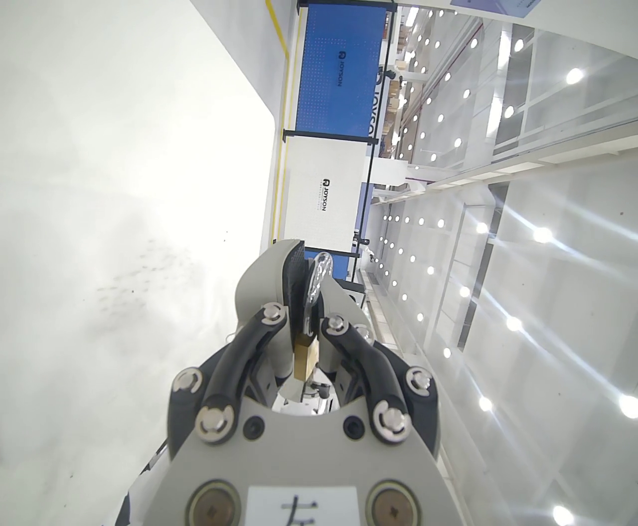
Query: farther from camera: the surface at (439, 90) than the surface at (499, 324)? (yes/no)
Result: Yes
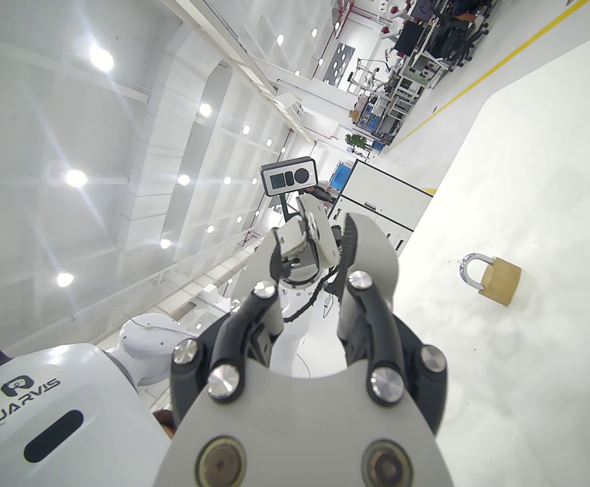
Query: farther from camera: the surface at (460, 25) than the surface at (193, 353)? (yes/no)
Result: Yes
